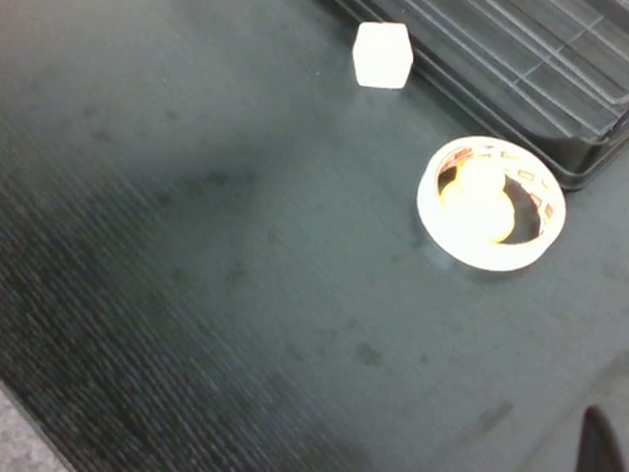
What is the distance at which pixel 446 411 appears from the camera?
0.446 m

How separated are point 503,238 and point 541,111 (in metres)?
0.105

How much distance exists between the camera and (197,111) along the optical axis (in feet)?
1.712

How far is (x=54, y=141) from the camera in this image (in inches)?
19.12

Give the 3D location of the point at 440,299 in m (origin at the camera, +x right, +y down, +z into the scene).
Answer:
(0.079, 0.040, 0.485)

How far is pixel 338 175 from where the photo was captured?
520mm

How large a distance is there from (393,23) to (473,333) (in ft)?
0.774

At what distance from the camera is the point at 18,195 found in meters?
0.462

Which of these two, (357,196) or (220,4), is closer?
(357,196)

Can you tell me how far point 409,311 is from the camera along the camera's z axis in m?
0.476

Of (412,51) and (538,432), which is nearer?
(538,432)

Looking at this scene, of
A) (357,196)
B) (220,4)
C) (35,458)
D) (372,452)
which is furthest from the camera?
(35,458)

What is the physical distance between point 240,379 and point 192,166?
5.74 inches

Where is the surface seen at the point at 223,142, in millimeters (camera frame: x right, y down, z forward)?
(-60, -61, 513)

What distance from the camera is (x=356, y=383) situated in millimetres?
443

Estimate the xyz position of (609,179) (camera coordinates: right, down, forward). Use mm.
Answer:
(218, -42, 575)

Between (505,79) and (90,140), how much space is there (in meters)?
0.286

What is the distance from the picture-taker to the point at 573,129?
21.83 inches

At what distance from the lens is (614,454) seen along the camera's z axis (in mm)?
101

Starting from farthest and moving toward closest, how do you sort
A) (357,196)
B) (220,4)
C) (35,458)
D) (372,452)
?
(35,458), (220,4), (357,196), (372,452)

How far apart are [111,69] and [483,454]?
1.117 ft

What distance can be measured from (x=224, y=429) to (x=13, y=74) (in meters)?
0.267
